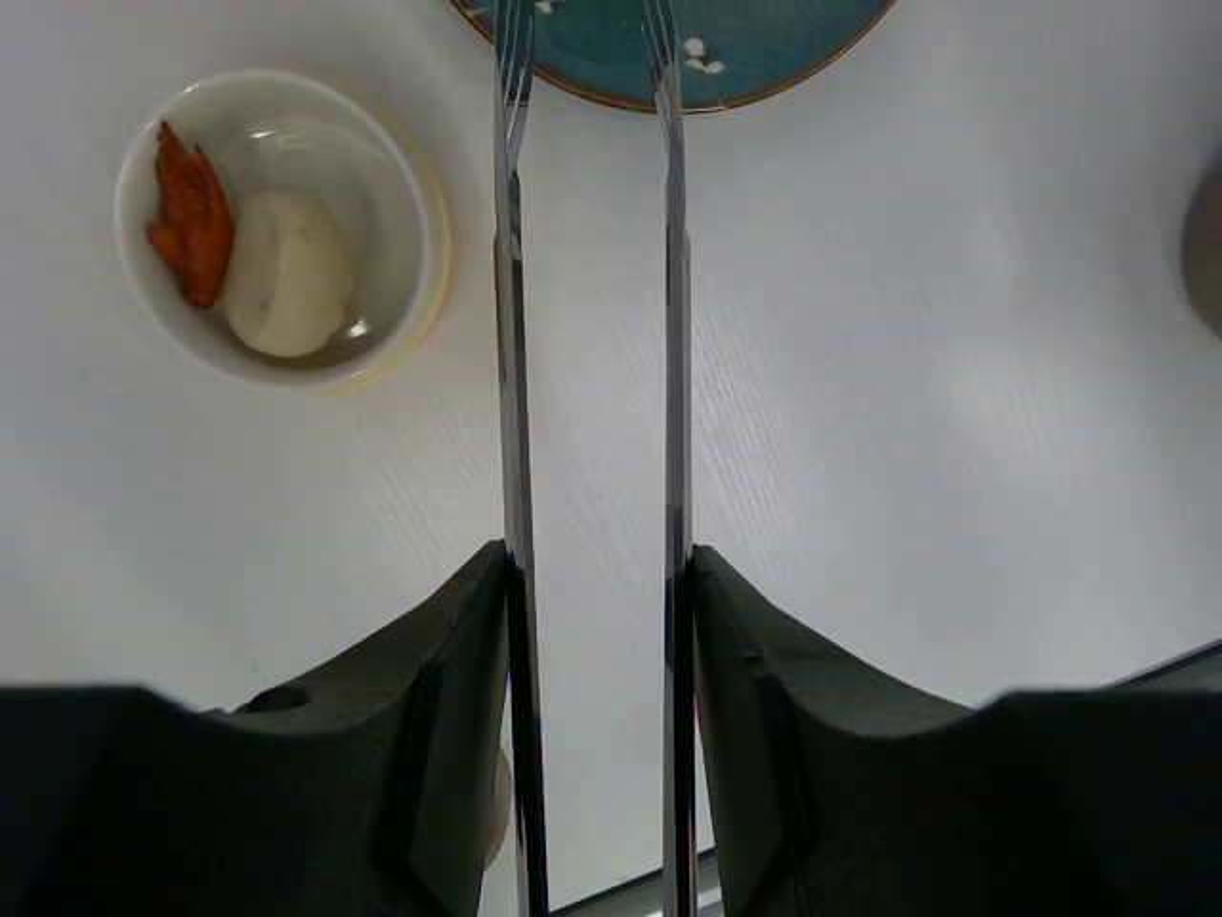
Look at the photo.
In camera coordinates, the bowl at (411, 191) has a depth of 10 in.
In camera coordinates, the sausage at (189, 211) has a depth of 10 in.
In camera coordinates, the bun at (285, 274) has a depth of 10 in.
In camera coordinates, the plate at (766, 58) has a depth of 11 in.
